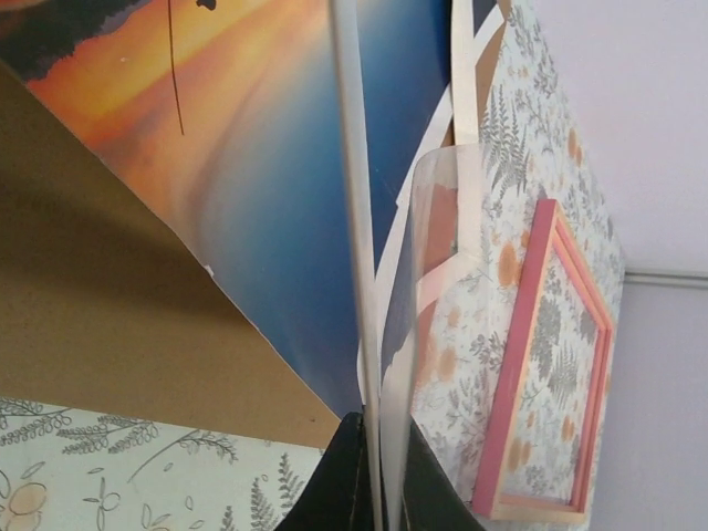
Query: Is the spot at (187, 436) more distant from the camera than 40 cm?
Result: No.
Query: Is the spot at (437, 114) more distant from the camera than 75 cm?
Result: No.
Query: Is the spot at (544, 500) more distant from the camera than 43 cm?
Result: Yes.
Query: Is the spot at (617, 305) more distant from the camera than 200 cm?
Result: No.
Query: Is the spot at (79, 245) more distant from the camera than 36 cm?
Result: No.
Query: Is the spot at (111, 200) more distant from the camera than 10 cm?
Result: Yes.
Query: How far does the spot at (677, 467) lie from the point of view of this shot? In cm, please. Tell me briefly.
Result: It's about 87.4 cm away.
